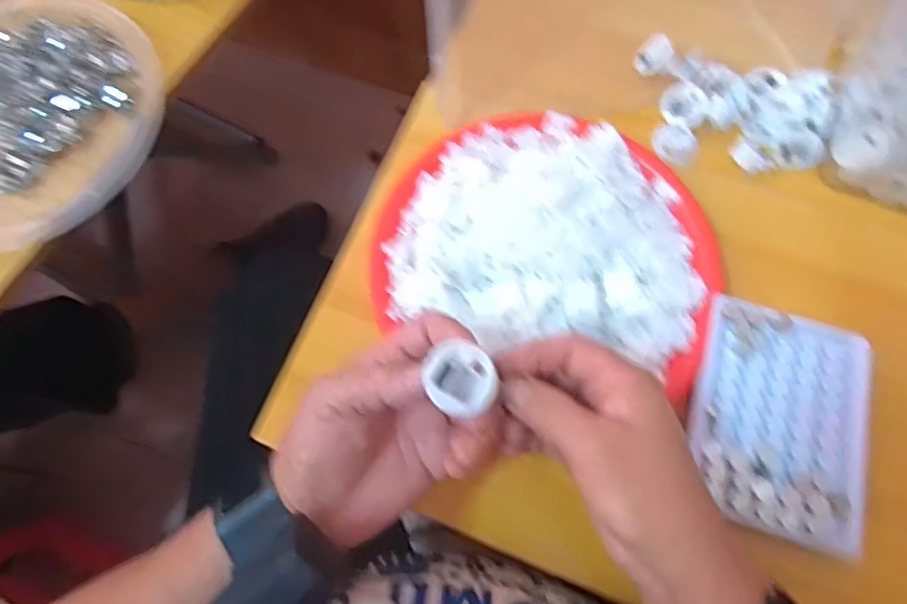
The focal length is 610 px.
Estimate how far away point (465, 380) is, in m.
0.289
